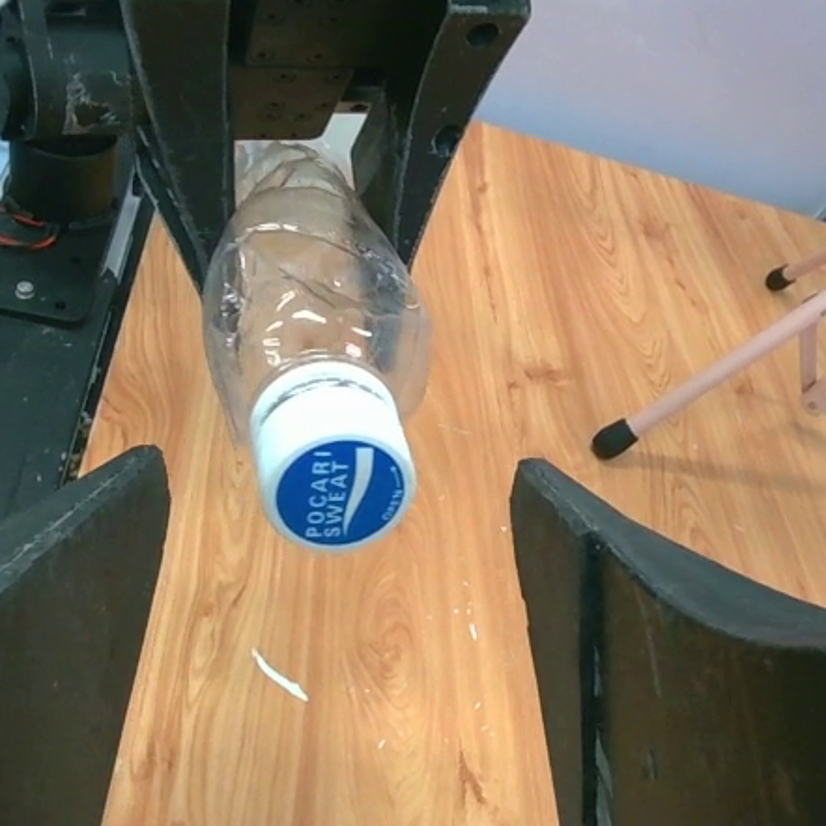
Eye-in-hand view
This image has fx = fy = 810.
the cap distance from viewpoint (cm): 14.7
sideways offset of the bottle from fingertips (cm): 0.5 left
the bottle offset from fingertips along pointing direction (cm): 4.1
